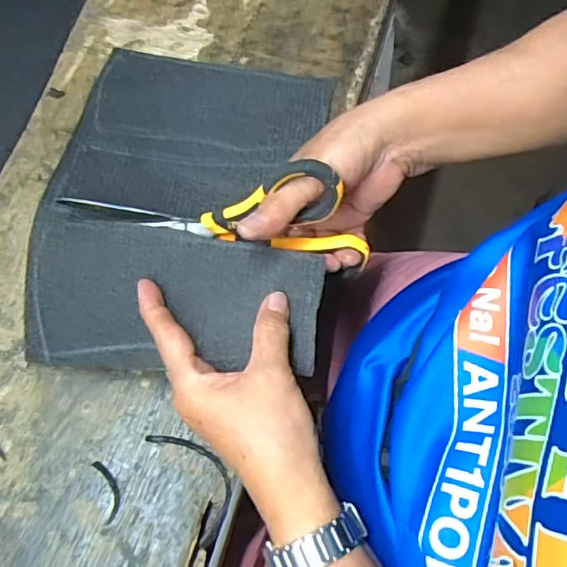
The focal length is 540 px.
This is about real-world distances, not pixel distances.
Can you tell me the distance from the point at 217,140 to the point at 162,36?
12.4 cm

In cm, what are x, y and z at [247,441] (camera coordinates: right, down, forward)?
(-1.9, 8.2, 28.0)

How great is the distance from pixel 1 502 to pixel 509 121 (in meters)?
0.40

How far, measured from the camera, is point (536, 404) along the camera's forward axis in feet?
0.64

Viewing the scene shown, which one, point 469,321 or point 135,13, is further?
point 135,13

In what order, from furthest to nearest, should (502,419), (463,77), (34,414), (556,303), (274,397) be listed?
1. (34,414)
2. (463,77)
3. (274,397)
4. (502,419)
5. (556,303)

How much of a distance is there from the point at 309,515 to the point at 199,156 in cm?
28.3

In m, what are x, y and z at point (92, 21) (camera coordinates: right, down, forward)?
(-0.173, -0.236, 0.488)

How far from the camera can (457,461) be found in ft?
0.77

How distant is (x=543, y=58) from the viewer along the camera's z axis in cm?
32.0

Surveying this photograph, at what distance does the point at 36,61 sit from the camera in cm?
46.9

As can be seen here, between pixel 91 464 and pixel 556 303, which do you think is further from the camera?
pixel 91 464

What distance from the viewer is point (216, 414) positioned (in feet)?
0.95

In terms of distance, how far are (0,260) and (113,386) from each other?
133 millimetres

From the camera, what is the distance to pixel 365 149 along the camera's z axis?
32.8cm

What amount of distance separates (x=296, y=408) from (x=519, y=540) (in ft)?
0.43

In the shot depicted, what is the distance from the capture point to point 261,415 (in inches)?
11.01

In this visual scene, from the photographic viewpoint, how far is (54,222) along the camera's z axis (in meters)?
0.37

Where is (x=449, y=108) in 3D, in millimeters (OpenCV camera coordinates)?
(102, -107, 331)

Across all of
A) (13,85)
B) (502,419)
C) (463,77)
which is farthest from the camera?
(13,85)

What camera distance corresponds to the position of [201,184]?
424mm

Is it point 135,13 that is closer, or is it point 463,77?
point 463,77

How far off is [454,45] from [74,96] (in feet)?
4.03
